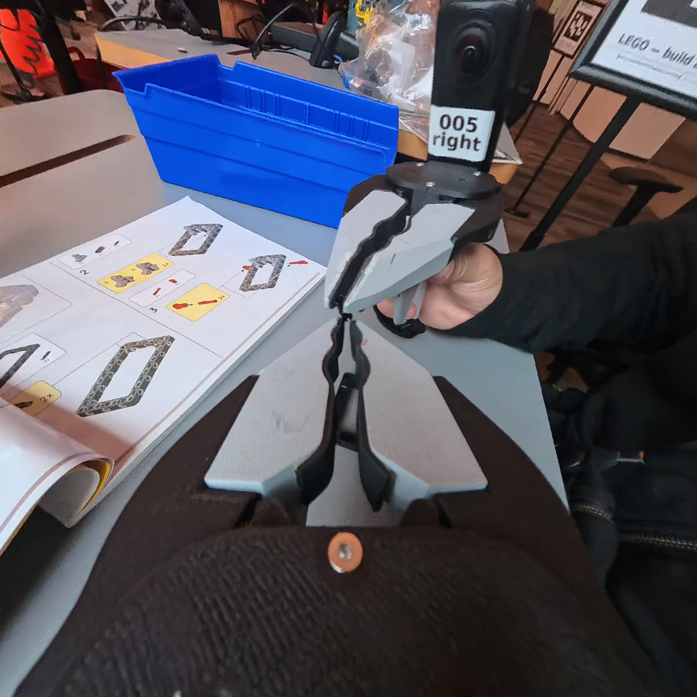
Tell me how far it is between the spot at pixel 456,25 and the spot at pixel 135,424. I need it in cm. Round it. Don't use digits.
twenty-eight centimetres
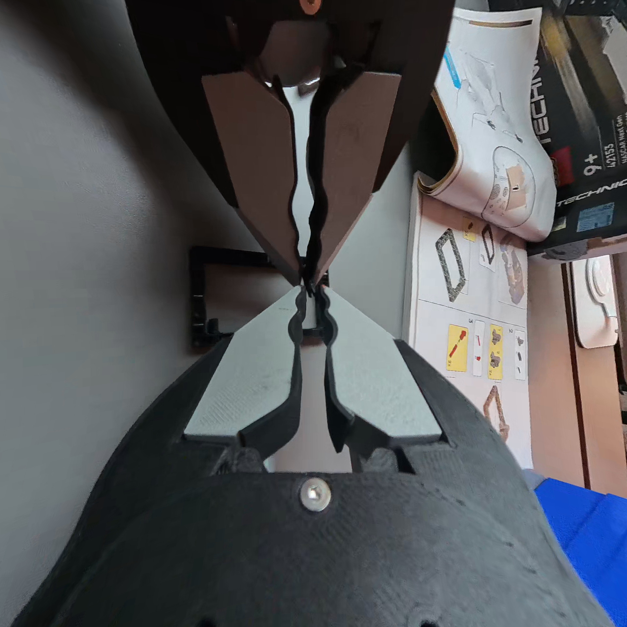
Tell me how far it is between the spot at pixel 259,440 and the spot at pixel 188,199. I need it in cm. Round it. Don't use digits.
fourteen centimetres
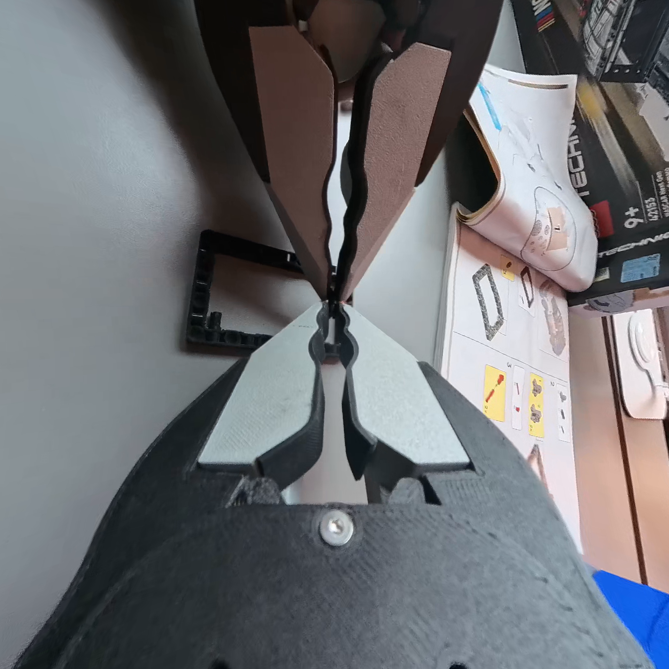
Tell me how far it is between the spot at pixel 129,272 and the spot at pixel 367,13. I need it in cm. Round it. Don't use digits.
thirteen centimetres
